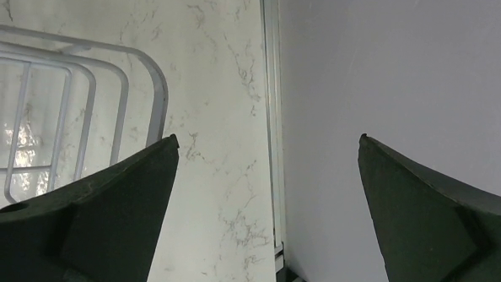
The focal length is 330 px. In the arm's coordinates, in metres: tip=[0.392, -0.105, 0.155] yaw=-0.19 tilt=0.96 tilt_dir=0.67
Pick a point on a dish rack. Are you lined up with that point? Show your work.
Dish rack: at (56, 58)
Spot straight below the gripper: (137, 99)
Offset right in the image: about -0.050 m
Offset up in the image: about 0.034 m
Image right, in the arm's axes = (cos(yaw), sin(yaw)) = (cos(-0.19), sin(-0.19)) = (0.982, -0.189)
Image up, in the arm's axes = (-sin(yaw), cos(yaw)) = (0.189, 0.982)
Move = offset right * image right + offset up * image up = -0.050 * (0.982, -0.189) + 0.034 * (0.189, 0.982) = (-0.043, 0.043) m
New position = tip + move = (0.392, -0.105) + (-0.043, 0.043) = (0.349, -0.062) m
Distance to move = sqrt((-0.043)^2 + 0.043^2) = 0.061 m
Lined up (within 0.02 m)? 0.061 >= 0.02, so no
